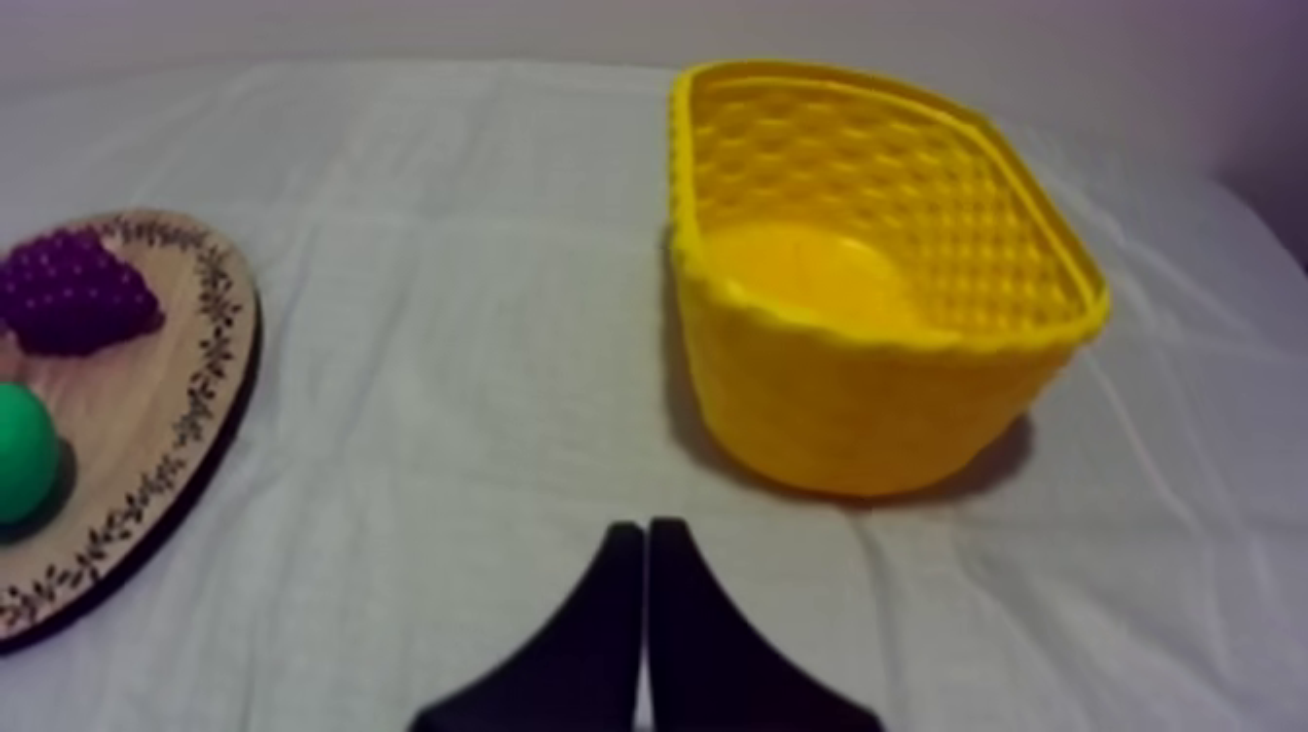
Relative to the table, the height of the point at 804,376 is eight centimetres.
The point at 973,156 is eight centimetres above the table.
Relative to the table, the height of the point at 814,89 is nine centimetres.
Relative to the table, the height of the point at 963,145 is eight centimetres.
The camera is twenty-six centimetres above the table.
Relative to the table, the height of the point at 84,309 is three centimetres.
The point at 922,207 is four centimetres above the table.
